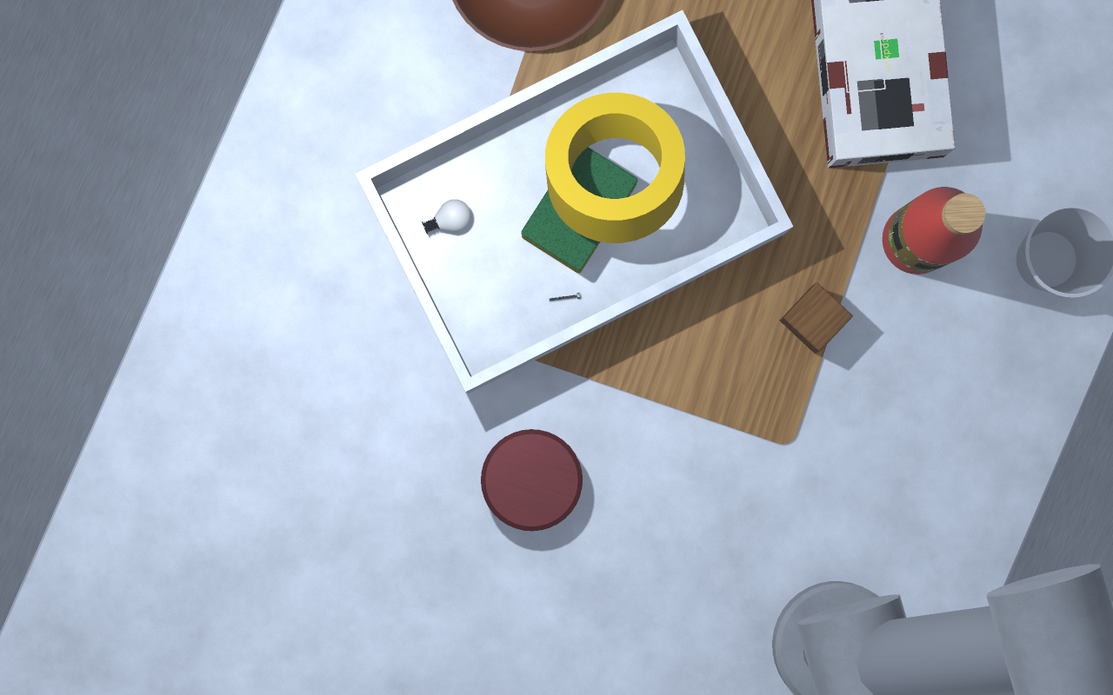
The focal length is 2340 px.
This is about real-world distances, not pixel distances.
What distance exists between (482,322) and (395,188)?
0.14m

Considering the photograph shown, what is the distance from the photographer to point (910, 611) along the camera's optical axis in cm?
197.6

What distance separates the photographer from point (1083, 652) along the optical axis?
62.45 inches

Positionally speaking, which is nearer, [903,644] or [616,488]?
[903,644]

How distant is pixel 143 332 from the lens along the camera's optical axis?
1.98 m

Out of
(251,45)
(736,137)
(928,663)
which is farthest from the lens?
(251,45)

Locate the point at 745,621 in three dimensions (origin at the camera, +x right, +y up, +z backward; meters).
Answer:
(0.160, -0.232, -1.975)

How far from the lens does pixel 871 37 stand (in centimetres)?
192.9

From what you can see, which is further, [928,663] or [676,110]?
[676,110]

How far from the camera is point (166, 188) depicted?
2696mm

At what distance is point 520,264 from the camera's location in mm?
1980

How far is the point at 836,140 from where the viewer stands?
75.82 inches

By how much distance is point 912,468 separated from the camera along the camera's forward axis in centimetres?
198.0

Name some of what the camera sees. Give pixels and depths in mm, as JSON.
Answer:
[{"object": "cube", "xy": [816, 318], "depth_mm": 1941}, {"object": "bottle", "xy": [933, 230], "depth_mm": 1814}]

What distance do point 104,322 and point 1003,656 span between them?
136.9cm

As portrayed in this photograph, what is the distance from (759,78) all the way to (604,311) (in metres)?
0.25

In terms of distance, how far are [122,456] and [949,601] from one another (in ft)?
2.33

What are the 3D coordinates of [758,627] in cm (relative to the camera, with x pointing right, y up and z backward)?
(17.1, -23.7, -197.5)
